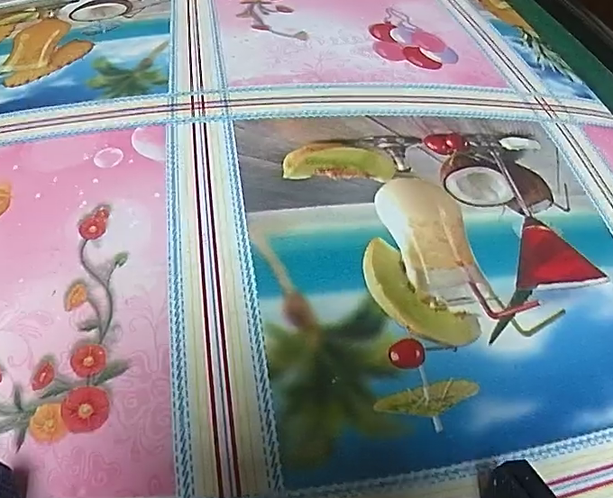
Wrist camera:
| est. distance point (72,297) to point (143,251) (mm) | 23 |
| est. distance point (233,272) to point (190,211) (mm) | 26 |
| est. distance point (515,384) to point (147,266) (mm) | 97 |
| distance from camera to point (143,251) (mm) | 142 |
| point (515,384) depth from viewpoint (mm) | 125 |
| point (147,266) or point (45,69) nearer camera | point (147,266) |
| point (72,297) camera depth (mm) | 131 |
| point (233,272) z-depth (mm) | 140 |
